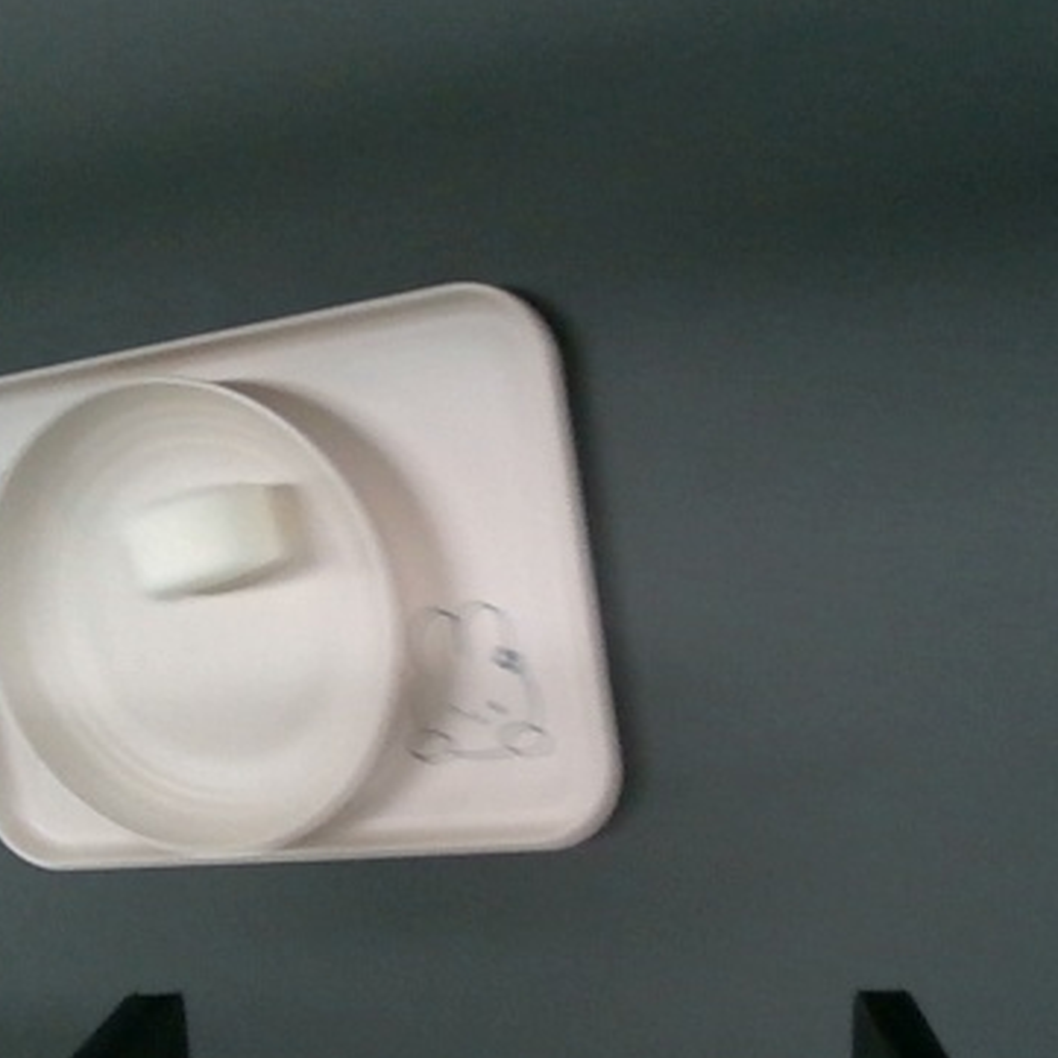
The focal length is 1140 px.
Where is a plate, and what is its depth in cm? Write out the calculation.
Pixel: (218, 722)
Opposite edges: (26, 451), (358, 783)
Span in the image = sqrt((358 - 26)^2 + (783 - 451)^2) = 470 px
Real span ≈ 19.5 cm
Distance = focal length * real span / span in the image = 1140 * 19.5 / 470 = 47.3 cm
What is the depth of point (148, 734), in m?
0.496
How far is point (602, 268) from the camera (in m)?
0.415
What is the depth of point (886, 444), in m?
0.401
